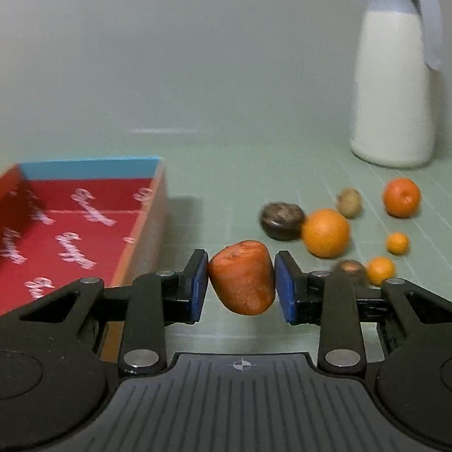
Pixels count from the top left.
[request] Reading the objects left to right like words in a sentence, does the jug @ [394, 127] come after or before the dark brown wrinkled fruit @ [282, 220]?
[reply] after
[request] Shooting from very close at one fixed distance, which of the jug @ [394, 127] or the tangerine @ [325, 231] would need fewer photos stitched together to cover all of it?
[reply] the tangerine
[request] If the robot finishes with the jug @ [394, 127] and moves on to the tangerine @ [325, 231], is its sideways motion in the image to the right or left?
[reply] left
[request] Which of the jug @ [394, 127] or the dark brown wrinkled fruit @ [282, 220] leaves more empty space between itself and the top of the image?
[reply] the dark brown wrinkled fruit
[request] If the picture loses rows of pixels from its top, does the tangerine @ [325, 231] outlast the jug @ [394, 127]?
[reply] yes
